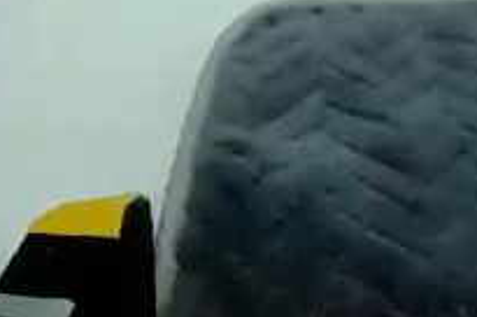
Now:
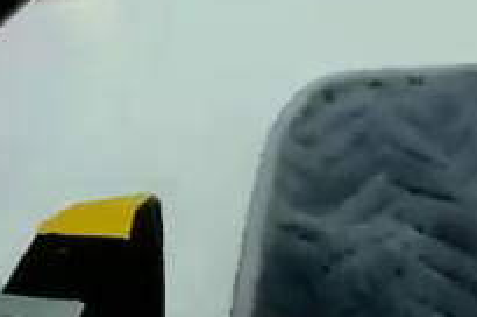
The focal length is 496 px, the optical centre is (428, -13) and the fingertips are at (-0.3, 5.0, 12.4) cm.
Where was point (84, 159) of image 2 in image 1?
[30, 93]
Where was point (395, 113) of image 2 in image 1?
[337, 38]
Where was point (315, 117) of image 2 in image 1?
[255, 40]
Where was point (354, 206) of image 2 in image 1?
[288, 122]
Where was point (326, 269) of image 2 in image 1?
[256, 181]
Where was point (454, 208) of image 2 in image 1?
[390, 129]
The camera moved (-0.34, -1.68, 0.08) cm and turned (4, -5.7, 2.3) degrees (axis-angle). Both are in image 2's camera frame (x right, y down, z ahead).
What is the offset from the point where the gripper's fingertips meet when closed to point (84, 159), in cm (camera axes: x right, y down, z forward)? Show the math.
Same point in image 1: (30, 93)
Lens distortion: too large to triangulate
Depth by eye: about 18.9 cm
Right of the camera: about -16.9 cm
Down from the camera: about 8.4 cm
Offset = (right, down, depth) - fingertips = (-16.9, 8.4, 18.9) - (-0.3, 5.0, 12.4) = (-16.6, 3.4, 6.5) cm
Would closing now pinch that exact spot? no
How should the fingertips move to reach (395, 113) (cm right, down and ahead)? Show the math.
Same point in image 1: (337, 38)
Lens distortion: small
Corrected for the turn = (337, 38) rotated by (-4, 5.7, -2.3) degrees = (389, 75)
Shift in y = 75 - 113 = -38 px
Pixels from centre = 75 - (-13) = 88 px
Depth = (focal length * move down - pixels from centre * move ahead) / shift = (496 * (-1.68) - 88 * 0.08) / (-38) = (-833.28 - 7.04) / (-38) = -840.32 / (-38) = 22.1 cm
Right of the camera = (x - centre x) * depth / focal length = (395 - 428) * 22.1 / 496 = -1.5 cm
Down from the camera = (y - centre y) * depth / focal length = (113 - (-13)) * 22.1 / 496 = 5.6 cm
Offset = (right, down, depth) - fingertips = (-1.5, 5.6, 22.1) - (-0.3, 5.0, 12.4) = (-1.2, 0.6, 9.7) cm
Would closing now pinch that exact spot? no
